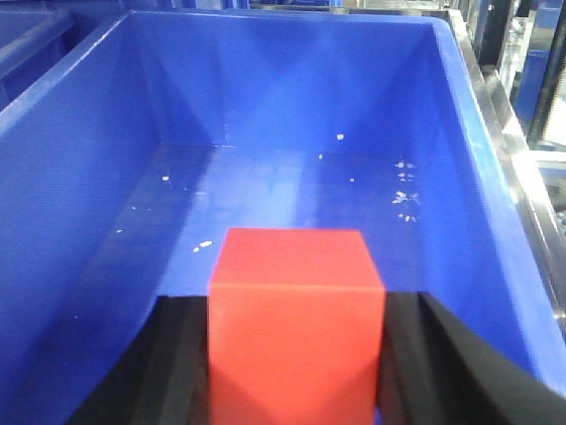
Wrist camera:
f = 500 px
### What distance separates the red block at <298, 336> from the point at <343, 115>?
0.502 meters

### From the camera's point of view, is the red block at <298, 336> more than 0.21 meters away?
no

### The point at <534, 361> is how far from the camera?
0.216 meters

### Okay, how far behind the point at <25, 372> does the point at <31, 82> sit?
0.109 meters

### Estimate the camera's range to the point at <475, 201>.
0.308 meters

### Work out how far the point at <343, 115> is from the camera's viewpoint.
0.581 meters

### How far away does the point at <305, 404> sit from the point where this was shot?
0.109 meters

